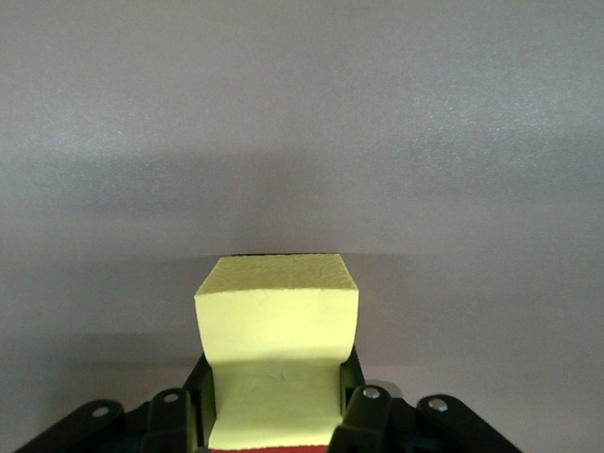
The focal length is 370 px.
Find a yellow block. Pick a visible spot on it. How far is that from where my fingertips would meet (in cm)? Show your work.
Where the fingertips would meet: at (280, 361), depth ~ 16.4 cm
Yellow block: at (277, 313), depth ~ 13.0 cm
Forward = object depth - fingertip depth = 13.0 - 16.4 = -3.4 cm
Right of the fingertips ~ 0.1 cm
Down from the fingertips ~ -2.9 cm
Distance = sqrt(forward**2 + right**2 + down**2) = sqrt((-3.4)**2 + 0.1**2 + (-2.9)**2) = 4.5 cm
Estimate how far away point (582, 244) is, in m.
0.184
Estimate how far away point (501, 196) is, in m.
0.181
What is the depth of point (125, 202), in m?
0.189
